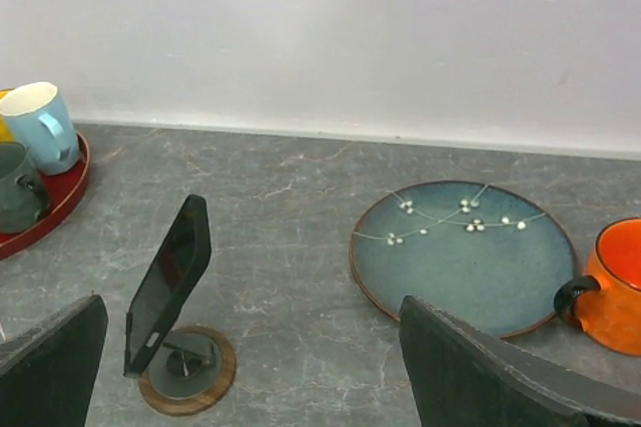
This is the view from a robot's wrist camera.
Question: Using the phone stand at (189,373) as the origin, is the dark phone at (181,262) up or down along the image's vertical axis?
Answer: up

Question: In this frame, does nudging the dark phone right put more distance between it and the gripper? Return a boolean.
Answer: False

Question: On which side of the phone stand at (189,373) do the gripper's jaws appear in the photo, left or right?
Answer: right

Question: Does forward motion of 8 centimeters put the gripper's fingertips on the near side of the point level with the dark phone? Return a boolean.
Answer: True

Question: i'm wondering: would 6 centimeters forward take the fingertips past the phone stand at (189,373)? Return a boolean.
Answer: False

